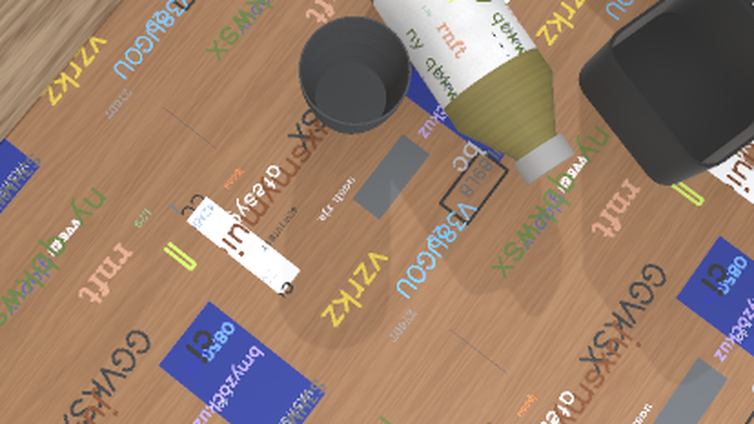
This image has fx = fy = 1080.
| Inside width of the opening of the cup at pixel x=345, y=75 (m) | 0.055 |
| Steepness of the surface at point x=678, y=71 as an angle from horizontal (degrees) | 0 |
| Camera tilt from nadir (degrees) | 8 |
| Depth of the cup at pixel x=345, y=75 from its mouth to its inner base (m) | 0.061 |
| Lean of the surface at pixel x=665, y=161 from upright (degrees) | 0 |
